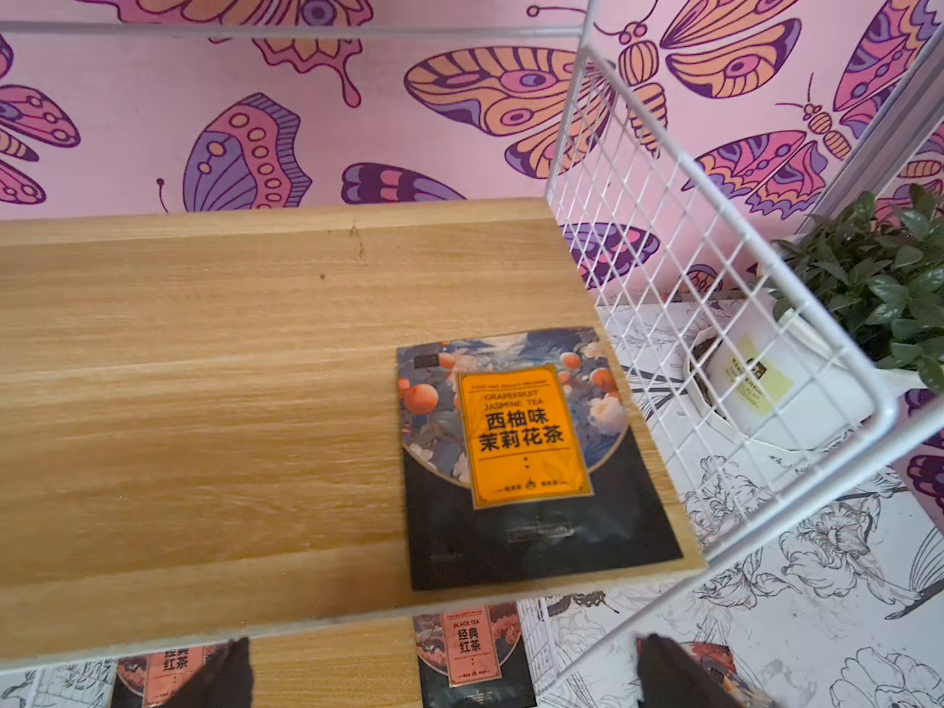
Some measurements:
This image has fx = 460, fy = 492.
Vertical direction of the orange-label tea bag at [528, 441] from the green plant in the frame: down
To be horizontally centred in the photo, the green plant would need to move left.
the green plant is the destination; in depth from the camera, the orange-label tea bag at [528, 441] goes farther
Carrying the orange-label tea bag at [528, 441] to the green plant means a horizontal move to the right in the frame.
